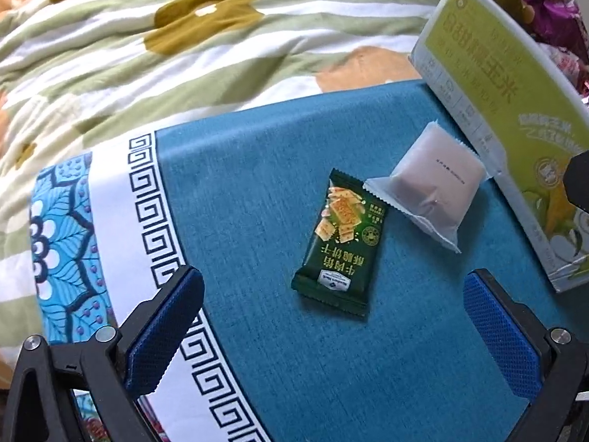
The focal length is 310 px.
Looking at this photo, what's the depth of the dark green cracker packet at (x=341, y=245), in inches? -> 8.3 in
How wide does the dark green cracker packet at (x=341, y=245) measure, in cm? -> 4.8 cm
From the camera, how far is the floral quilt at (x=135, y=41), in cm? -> 49.2 cm
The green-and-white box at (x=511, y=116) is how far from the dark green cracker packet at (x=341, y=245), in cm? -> 18.2 cm
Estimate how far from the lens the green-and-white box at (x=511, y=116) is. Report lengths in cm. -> 23.5 cm
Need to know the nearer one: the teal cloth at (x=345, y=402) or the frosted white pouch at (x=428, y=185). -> the teal cloth
